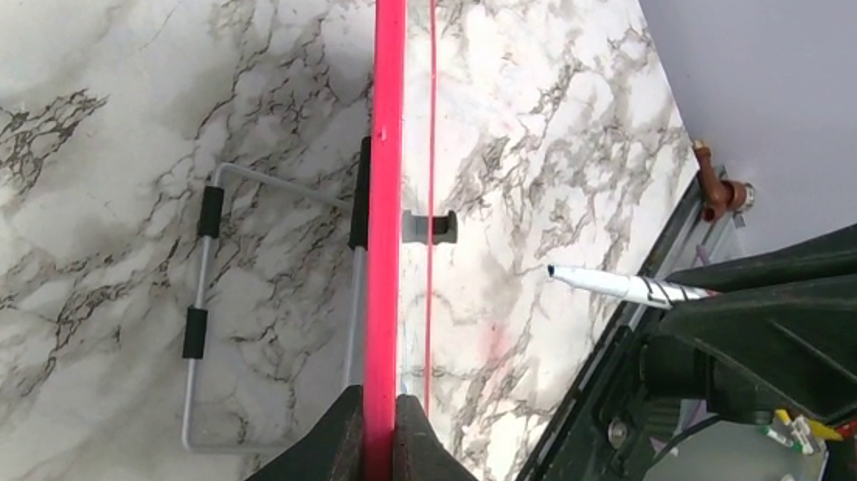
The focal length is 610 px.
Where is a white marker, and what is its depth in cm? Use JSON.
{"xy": [641, 290], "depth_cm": 22.6}
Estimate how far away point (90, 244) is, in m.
0.28
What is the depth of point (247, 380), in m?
0.34
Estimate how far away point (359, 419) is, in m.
0.12
